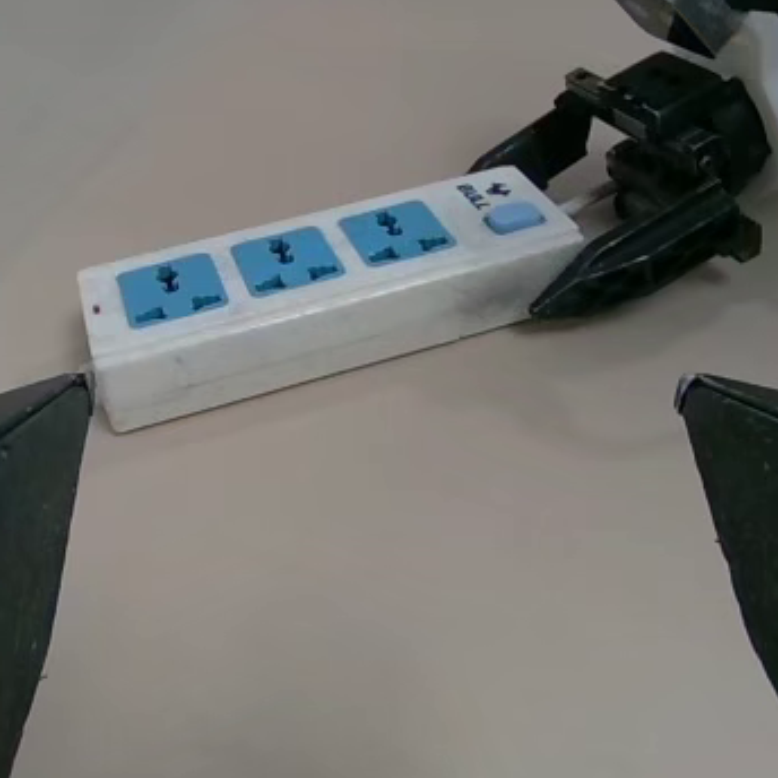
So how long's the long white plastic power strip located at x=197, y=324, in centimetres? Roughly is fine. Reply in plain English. The span of the long white plastic power strip located at x=197, y=324 along its longest direction is 17 cm.
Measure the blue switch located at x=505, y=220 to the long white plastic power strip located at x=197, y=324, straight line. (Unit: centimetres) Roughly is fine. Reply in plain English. The segment joining the blue switch located at x=505, y=220 and the long white plastic power strip located at x=197, y=324 has a length of 11 cm.
